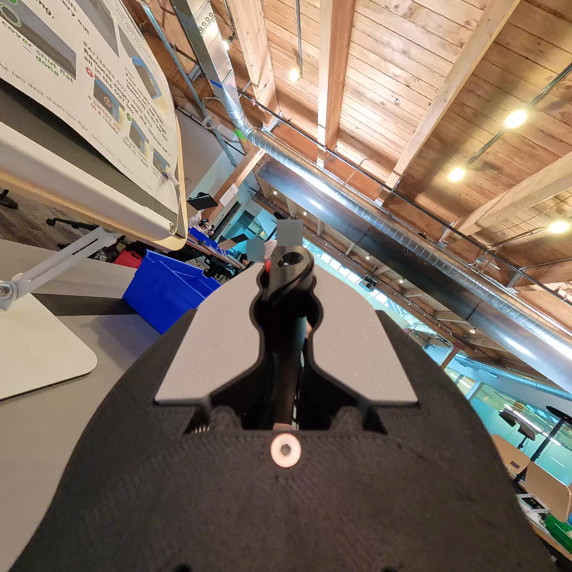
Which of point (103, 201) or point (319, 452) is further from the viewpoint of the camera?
point (103, 201)

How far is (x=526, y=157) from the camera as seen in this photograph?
2426mm

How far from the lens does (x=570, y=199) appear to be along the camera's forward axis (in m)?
2.482

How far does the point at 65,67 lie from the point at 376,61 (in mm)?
3482

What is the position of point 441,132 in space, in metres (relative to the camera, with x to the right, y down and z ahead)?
(1.798, -1.780, 2.782)

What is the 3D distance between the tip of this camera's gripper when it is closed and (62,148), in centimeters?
17.8

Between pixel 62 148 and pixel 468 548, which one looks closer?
pixel 468 548

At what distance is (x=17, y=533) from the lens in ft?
0.446

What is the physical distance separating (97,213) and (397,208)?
4721 mm

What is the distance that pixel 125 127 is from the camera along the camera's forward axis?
230 millimetres

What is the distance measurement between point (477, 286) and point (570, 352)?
4.919 feet

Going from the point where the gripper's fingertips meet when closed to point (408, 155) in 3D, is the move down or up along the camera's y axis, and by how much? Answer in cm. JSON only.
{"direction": "up", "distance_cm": 154.0}

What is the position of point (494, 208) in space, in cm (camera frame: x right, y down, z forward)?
(247.8, -92.6, 285.3)

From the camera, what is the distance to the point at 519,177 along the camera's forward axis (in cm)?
263.7

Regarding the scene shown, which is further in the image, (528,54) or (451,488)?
(528,54)

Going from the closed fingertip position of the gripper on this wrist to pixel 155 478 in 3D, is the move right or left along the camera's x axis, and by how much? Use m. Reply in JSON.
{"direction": "left", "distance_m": 0.025}

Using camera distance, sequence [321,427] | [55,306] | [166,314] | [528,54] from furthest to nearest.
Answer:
[528,54] → [166,314] → [55,306] → [321,427]

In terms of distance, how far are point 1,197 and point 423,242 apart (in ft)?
16.339

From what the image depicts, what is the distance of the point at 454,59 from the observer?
2.134 m

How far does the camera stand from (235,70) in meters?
4.114

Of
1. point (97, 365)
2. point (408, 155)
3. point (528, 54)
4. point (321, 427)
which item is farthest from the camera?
point (408, 155)

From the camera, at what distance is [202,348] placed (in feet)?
0.252

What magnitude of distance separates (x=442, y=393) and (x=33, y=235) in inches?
118.93

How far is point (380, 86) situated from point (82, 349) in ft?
12.156

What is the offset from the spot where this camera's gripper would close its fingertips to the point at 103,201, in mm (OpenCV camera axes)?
(-140, -54, 40)

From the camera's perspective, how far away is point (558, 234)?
2.903 metres

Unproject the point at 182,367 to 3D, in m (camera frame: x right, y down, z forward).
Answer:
(-0.031, 0.024, 0.071)
